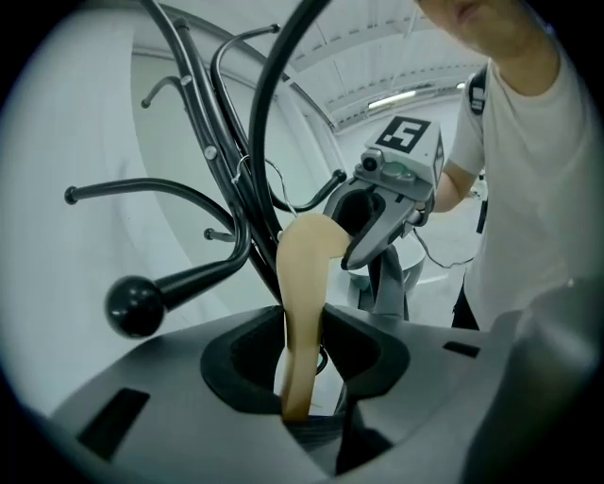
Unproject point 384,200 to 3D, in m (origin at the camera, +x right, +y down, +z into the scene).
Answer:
(0.092, -0.045, 0.142)

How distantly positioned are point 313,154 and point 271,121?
2.132ft

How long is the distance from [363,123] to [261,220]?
19.048ft

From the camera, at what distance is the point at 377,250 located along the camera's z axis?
0.132 metres

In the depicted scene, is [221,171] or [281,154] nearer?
[221,171]

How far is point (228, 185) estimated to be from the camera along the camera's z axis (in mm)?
133

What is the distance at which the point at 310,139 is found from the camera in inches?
61.77

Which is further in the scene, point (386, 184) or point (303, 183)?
point (303, 183)

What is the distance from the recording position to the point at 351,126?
13.053 feet

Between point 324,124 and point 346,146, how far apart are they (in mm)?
1887

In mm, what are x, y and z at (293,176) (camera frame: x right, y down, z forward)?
(-76, -644, 1335)

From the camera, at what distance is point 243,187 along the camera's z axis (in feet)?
0.445

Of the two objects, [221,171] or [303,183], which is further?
[303,183]

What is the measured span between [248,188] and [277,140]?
148.3 centimetres

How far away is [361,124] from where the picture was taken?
3830 millimetres

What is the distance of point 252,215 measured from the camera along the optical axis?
0.146 m

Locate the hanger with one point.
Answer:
(305, 283)

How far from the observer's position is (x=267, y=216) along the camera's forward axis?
5.83 inches
